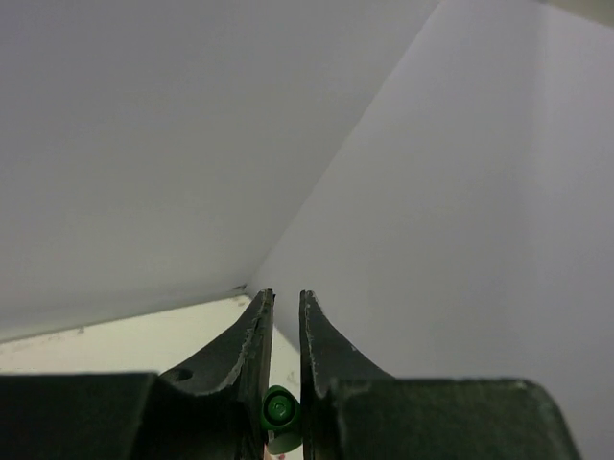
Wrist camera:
Q1. Figure out whether point (231, 54) or point (460, 303) is nearer the camera.
A1. Point (231, 54)

Q2. Estimate the camera's range to point (64, 156). Round it.
A2. 45 centimetres

Q3. Which sits further from the lens, point (101, 36) or point (296, 60)?
A3. Point (296, 60)

Q4. quick q: point (197, 104) farther from cam than point (309, 166)? Return a boolean.
A4. False

